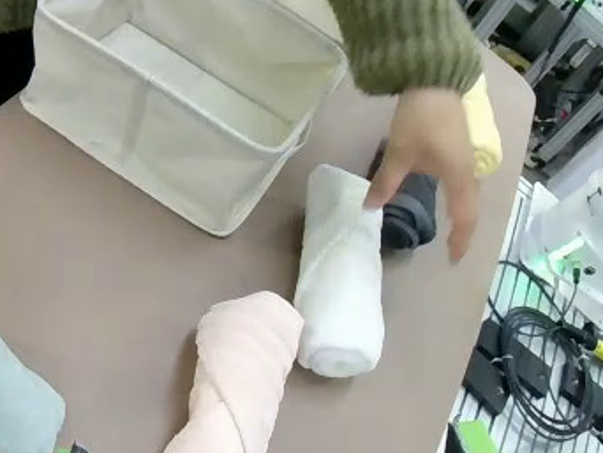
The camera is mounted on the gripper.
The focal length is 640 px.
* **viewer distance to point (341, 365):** 590mm
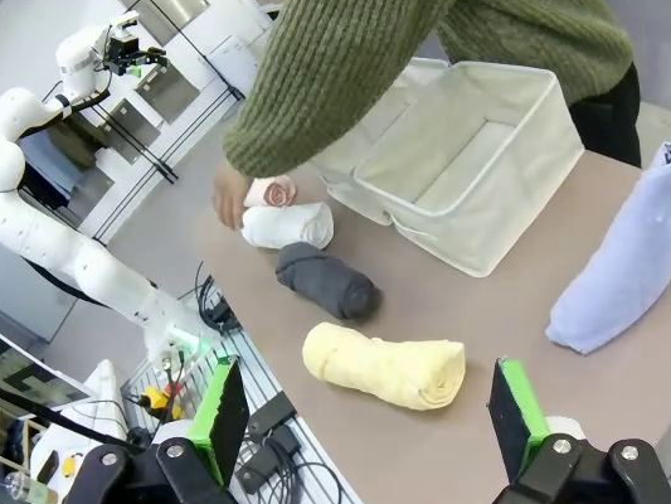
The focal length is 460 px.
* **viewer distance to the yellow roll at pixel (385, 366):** 530mm
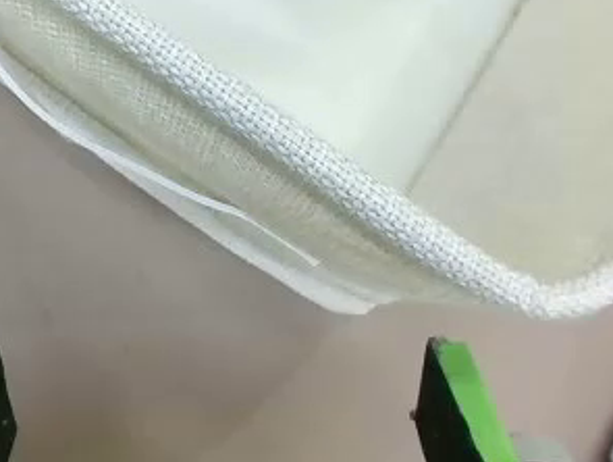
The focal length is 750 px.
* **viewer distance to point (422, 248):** 126mm
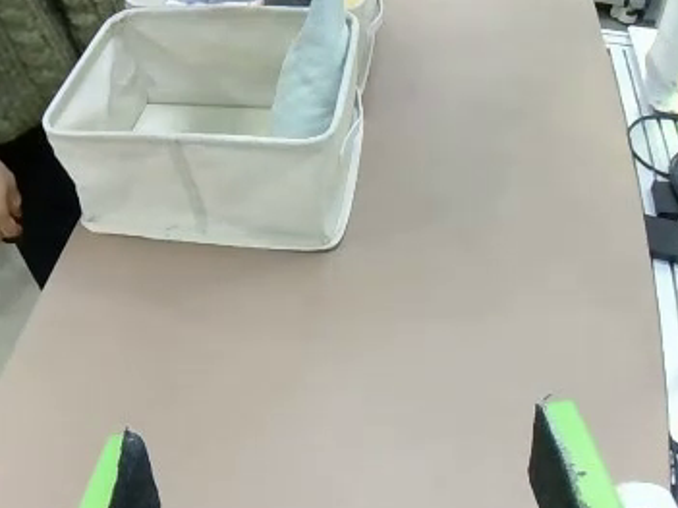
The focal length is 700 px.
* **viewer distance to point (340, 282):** 657mm
